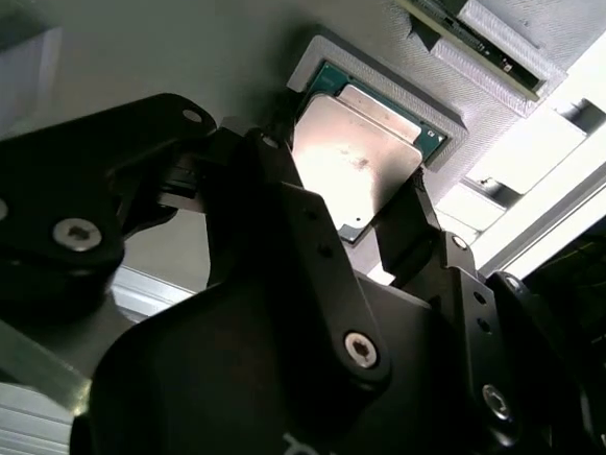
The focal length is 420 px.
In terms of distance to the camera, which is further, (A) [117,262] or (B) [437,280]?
(B) [437,280]

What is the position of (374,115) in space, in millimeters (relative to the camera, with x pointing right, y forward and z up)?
(23, 131, 36)

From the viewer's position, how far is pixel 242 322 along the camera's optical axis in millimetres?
72

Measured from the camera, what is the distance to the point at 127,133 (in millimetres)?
91

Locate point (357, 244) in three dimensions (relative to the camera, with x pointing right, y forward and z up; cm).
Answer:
(2.2, 16.9, -0.7)

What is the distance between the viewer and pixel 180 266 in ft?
0.634

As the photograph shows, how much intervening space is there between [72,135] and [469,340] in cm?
9.0

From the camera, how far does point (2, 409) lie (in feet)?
1.013

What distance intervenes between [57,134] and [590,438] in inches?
4.81

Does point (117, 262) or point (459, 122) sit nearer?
point (117, 262)

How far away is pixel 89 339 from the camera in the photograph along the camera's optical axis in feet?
0.207

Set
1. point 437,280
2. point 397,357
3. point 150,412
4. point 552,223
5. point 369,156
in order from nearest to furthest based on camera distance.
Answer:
point 150,412
point 397,357
point 437,280
point 369,156
point 552,223

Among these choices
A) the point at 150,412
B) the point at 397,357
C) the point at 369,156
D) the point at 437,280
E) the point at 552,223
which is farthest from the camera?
the point at 552,223

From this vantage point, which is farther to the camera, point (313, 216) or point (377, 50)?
point (377, 50)

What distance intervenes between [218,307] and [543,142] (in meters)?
0.139

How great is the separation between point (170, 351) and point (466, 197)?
0.465 ft

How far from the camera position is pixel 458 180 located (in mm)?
155

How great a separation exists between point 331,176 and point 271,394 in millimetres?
94

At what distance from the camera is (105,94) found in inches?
5.56

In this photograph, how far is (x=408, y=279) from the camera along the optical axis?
0.132 metres

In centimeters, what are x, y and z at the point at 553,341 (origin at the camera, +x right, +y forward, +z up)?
(6.4, 10.3, -2.9)

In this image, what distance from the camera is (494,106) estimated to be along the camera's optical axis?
136 mm

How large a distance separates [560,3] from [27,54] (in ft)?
0.512
